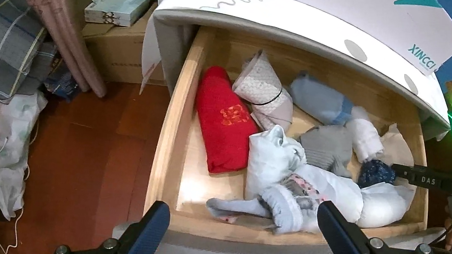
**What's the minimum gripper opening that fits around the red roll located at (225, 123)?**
63 mm

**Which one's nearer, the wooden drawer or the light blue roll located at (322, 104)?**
The wooden drawer

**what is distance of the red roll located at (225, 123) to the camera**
224 mm

